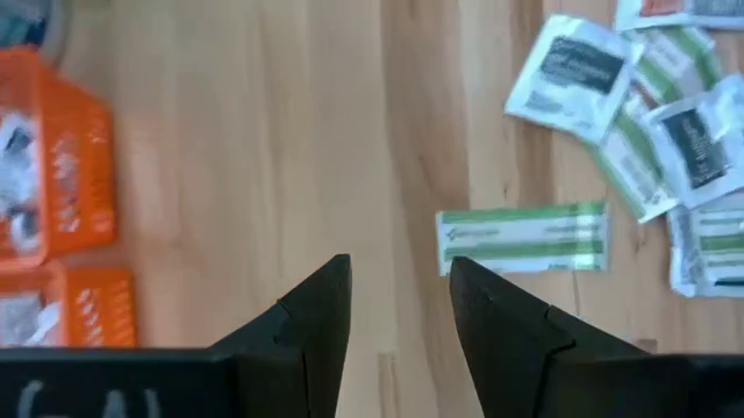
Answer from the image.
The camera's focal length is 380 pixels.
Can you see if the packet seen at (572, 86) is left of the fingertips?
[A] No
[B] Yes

[A] No

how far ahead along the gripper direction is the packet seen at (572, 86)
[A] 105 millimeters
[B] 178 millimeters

[A] 105 millimeters

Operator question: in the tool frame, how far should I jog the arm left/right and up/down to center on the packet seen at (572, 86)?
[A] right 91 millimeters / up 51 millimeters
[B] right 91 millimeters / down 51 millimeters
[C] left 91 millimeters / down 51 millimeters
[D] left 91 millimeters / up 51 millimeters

[A] right 91 millimeters / up 51 millimeters

